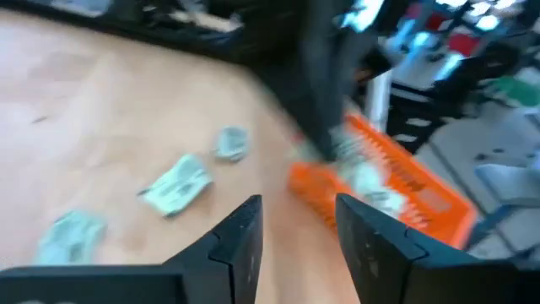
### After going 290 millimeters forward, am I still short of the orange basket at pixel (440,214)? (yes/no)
No

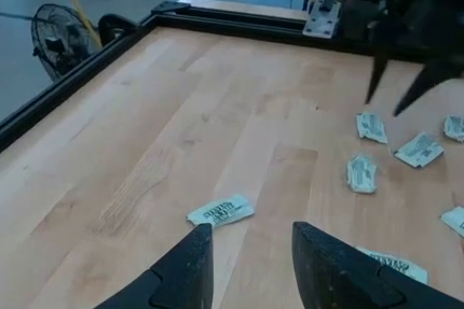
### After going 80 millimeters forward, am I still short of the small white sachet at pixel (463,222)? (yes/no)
Yes

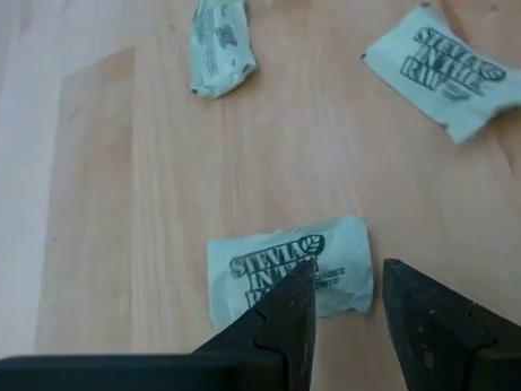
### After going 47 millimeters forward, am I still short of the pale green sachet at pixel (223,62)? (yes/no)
Yes

